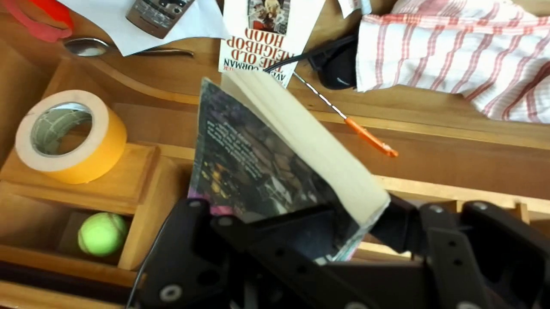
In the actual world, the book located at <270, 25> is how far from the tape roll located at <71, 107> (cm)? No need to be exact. 29
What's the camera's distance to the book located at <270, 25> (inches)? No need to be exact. 15
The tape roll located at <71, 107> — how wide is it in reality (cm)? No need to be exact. 13
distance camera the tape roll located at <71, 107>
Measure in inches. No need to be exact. 17
